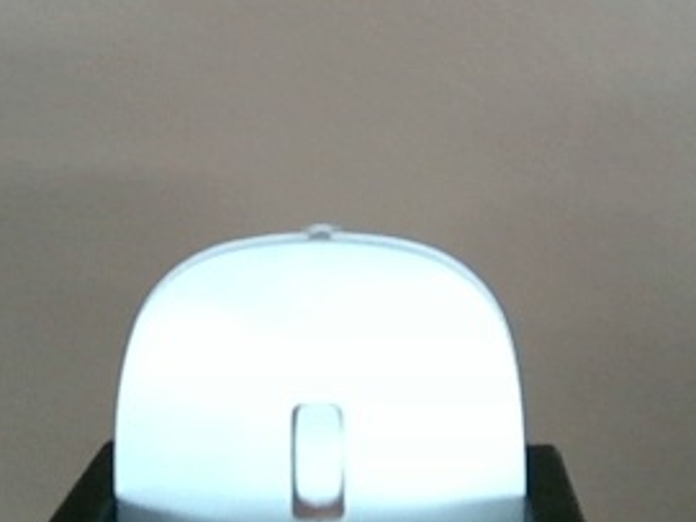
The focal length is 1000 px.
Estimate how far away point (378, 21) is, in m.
0.27
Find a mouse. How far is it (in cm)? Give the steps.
Pixel: (322, 420)
Endpoints: (116, 491), (522, 491)
Apparent span = 522 − 116 = 406 px
True span ≈ 5.3 cm
Distance from the camera = focal length × true span ÷ apparent span = 1000 × 5.3 ÷ 406 = 13.1 cm
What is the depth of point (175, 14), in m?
0.27
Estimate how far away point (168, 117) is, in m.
0.27
